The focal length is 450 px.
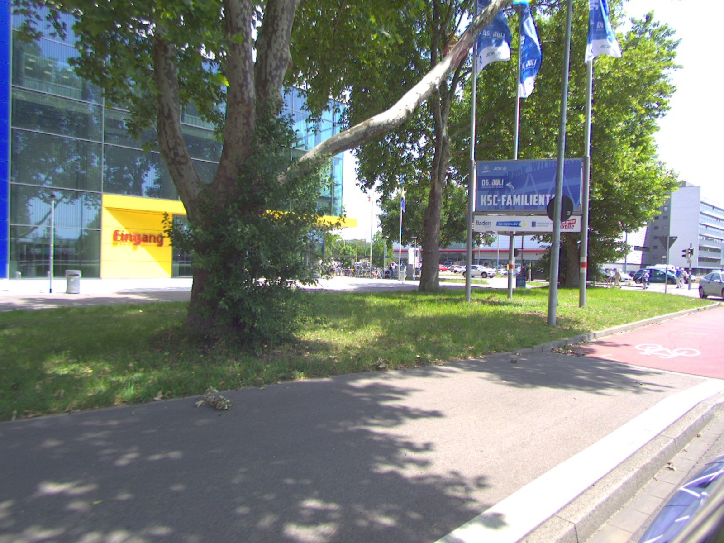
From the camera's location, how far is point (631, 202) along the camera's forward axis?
26666 millimetres

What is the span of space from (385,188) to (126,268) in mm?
17265

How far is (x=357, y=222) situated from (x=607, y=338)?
30106 mm

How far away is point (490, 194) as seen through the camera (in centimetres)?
1403

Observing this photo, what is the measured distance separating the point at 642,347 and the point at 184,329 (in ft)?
26.4

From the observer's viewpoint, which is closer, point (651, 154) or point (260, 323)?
point (260, 323)

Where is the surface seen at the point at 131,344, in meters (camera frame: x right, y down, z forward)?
(-3.14, 0.95, 5.93)

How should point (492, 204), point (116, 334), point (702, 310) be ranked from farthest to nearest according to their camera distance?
point (702, 310) → point (492, 204) → point (116, 334)

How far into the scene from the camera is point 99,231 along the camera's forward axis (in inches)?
1049

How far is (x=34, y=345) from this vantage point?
6288 mm

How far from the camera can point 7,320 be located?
9291 millimetres

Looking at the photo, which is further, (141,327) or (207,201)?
(141,327)

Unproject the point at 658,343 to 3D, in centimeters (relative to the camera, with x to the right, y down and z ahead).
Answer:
(572, 134, 913)

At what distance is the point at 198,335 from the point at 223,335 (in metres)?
0.36

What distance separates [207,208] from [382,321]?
15.0 feet

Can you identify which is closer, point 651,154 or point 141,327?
point 141,327

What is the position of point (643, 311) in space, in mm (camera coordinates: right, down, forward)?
(8088, 1115, 13525)

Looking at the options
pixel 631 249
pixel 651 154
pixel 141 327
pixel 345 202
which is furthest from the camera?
pixel 345 202

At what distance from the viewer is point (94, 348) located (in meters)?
5.92

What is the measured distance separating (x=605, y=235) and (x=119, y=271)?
30.5 meters

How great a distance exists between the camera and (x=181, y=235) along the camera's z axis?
238 inches

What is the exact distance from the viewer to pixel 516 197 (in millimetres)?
13886

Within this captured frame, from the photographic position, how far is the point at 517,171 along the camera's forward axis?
1384 cm
